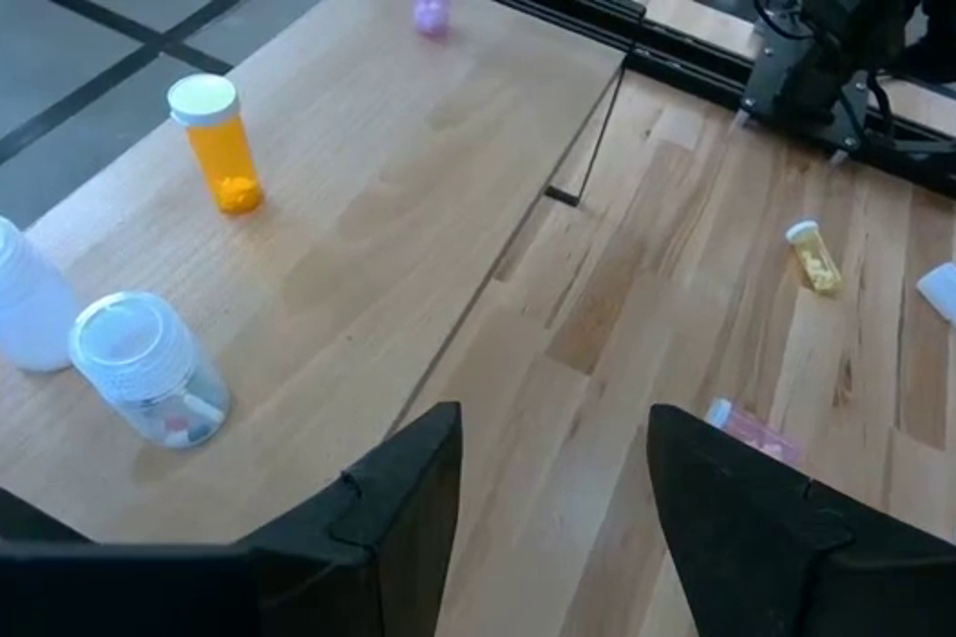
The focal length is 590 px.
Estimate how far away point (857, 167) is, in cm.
60.6
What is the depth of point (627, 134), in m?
0.586
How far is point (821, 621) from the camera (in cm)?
5.8
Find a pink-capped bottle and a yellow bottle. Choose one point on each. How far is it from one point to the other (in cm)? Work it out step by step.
Pink-capped bottle: at (430, 28), depth ~ 38.1 cm
Yellow bottle: at (201, 96), depth ~ 24.0 cm
Gap in the image plane ~ 12.6 cm
Depth gap = 38.1 - 24.0 = 14.1 cm
Total distance = sqrt(gap in the image plane**2 + depth gap**2) = sqrt(12.6**2 + 14.1**2) = 18.9 cm
